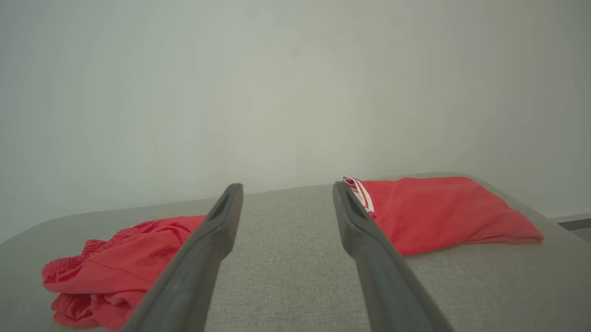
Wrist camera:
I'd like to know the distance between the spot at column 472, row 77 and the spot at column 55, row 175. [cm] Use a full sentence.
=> The straight-line distance between the spot at column 472, row 77 and the spot at column 55, row 175 is 122.3 centimeters.
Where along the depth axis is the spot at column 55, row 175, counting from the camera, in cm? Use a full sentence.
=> Measured from the camera, the spot at column 55, row 175 is 69.0 centimeters away.
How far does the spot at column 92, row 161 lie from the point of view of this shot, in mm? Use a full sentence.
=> The spot at column 92, row 161 has a depth from the camera of 663 millimeters.
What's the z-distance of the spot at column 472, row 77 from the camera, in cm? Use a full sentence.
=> The spot at column 472, row 77 has a depth from the camera of 53.7 centimeters.
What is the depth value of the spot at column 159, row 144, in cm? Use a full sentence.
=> The estimated depth of the spot at column 159, row 144 from the camera is 63.5 centimeters.
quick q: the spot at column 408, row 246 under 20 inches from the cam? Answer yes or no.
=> Yes
